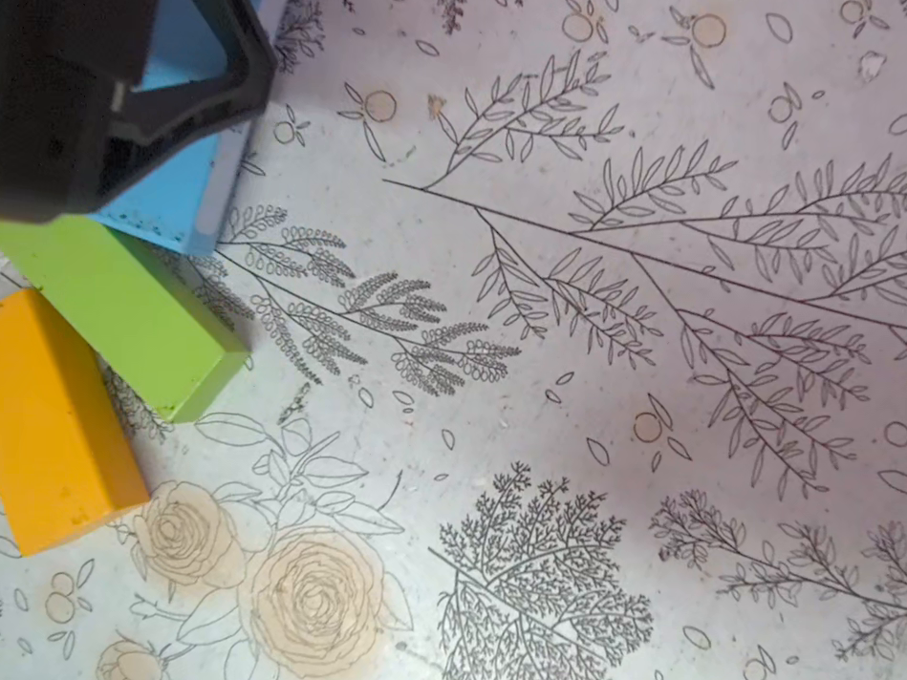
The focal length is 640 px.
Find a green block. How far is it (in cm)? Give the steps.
Position in the image: (98, 276)
Edges: (78, 330), (153, 255)
Span in pixels = √((153 − 78)² + (330 − 255)²) = 106 px
Real span ≈ 2.6 cm
Distance from the camera = focal length × real span ÷ span in pixels = 640 × 2.6 ÷ 106 = 15.7 cm
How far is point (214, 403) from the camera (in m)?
0.18
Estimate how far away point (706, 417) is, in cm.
16.7
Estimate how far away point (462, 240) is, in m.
0.17
